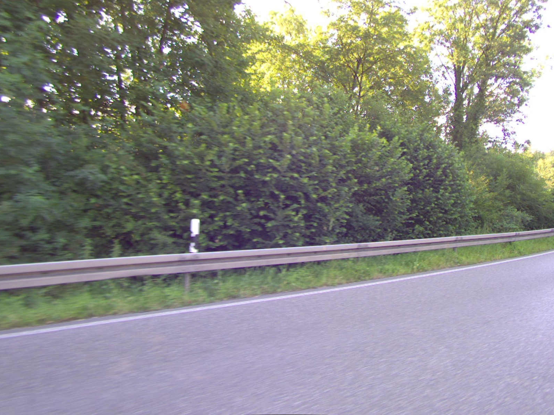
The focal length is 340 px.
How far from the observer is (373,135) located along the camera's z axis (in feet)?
38.6

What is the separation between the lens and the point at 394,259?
8333 mm

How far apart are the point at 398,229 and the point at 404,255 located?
3004 millimetres

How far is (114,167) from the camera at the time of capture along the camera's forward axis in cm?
732

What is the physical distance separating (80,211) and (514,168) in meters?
20.8

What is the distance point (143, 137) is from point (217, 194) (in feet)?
6.32

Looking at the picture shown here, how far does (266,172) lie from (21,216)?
482cm

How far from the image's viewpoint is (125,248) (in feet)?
25.6

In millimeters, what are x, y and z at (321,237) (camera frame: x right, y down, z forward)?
(1038, 674, 7940)

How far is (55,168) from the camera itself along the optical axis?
725cm

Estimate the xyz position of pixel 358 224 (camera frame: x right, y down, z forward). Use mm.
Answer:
(2482, 492, 10241)

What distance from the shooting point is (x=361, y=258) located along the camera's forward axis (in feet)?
28.6

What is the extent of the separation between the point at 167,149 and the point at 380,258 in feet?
19.7

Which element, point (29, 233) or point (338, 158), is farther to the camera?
point (338, 158)

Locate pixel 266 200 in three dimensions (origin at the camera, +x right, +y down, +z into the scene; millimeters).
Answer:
(-225, -157, 7634)

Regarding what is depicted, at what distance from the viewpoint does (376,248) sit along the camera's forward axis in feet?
26.4

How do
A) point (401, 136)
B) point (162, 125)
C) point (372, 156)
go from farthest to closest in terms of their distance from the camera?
1. point (401, 136)
2. point (372, 156)
3. point (162, 125)

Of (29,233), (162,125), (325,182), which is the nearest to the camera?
(29,233)

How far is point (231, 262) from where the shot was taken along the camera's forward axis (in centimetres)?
614

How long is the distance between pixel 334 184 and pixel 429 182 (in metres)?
5.85

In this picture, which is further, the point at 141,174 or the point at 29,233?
the point at 141,174

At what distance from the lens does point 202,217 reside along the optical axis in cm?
743

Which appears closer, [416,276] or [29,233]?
[29,233]
